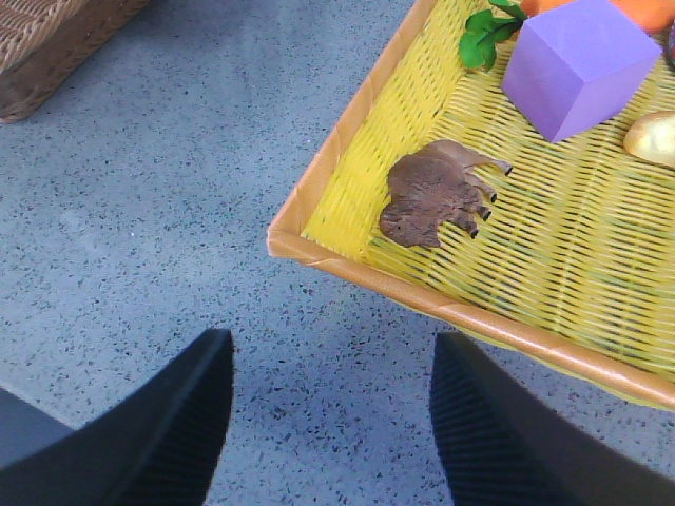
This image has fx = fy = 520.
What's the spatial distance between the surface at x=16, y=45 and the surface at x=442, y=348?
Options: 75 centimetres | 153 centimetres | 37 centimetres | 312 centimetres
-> 37 centimetres
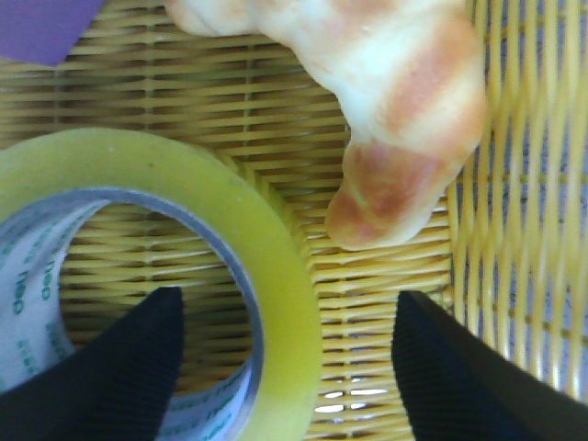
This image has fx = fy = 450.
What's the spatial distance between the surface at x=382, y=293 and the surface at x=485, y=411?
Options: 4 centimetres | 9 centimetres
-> 9 centimetres
